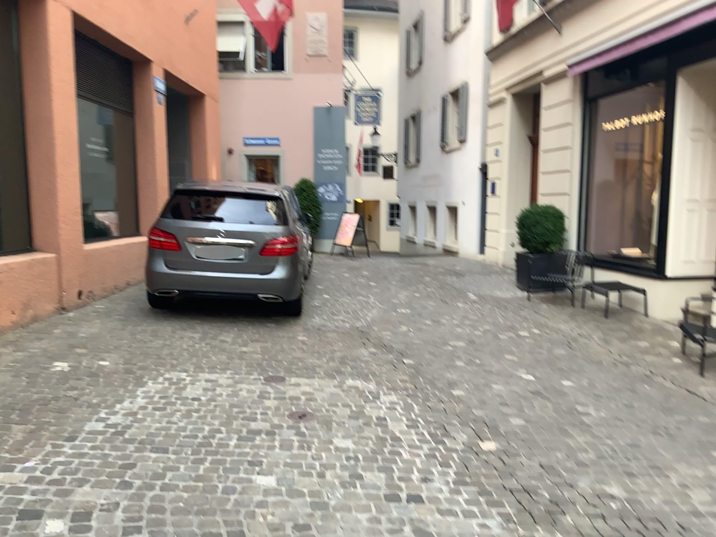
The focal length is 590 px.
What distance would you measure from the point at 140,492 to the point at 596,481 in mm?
2488

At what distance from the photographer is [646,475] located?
3543 mm

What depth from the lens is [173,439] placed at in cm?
344

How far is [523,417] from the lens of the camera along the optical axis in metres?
4.32

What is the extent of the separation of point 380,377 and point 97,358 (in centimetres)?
232

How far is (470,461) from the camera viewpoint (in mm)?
3521

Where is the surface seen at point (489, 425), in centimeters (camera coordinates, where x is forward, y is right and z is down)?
(411, 95, 108)

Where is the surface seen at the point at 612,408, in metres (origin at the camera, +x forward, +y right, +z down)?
(4.64, 2.04, 1.09)

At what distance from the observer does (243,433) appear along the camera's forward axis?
11.8 ft

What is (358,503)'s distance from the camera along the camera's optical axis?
2.91 m

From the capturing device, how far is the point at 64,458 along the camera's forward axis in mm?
3061

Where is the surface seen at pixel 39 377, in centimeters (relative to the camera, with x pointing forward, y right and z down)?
(425, -224, 78)

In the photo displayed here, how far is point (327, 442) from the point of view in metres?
3.61

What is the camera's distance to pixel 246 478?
3057 mm
